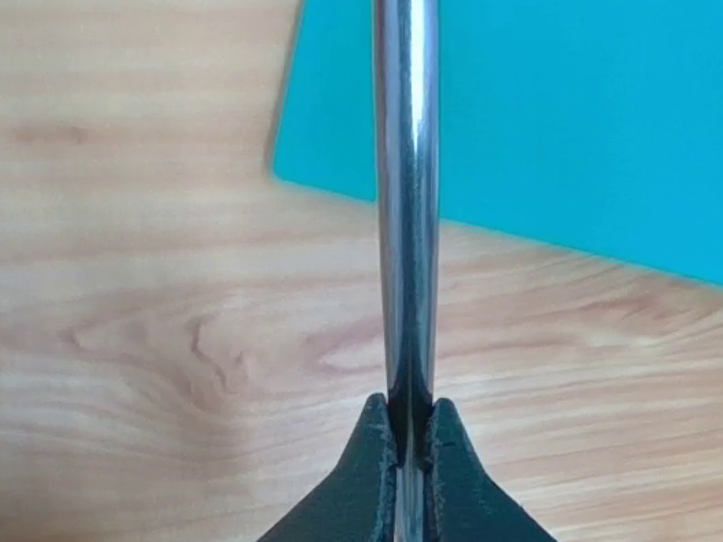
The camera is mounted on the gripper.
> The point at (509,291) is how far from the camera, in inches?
13.6 inches, roughly.
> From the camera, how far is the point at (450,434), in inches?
About 4.9 inches.
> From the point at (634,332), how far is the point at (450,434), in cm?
approx 25.4 centimetres
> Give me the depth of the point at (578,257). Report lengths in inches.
Depth: 13.9 inches.
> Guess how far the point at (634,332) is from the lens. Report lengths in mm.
358 millimetres, roughly.
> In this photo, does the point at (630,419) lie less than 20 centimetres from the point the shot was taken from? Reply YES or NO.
NO
